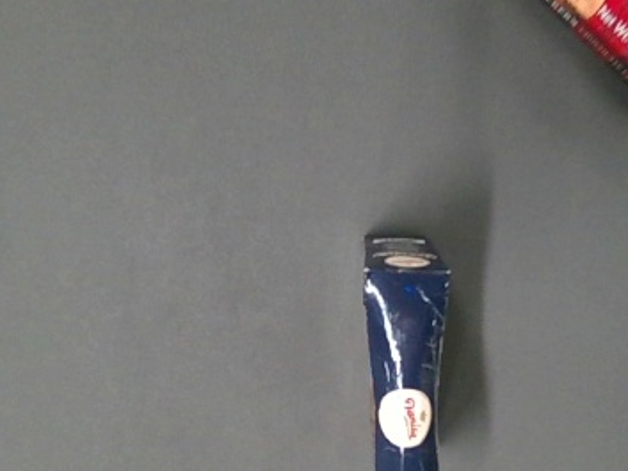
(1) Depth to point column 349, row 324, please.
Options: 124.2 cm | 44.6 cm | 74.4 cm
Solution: 44.6 cm
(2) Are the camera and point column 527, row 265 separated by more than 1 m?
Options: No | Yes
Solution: No
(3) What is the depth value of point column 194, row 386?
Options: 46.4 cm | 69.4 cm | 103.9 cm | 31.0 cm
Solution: 46.4 cm
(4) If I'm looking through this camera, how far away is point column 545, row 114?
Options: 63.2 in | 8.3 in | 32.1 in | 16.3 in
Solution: 16.3 in
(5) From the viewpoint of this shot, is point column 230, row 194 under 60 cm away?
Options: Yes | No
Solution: Yes
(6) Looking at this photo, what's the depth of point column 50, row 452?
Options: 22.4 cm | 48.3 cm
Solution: 48.3 cm
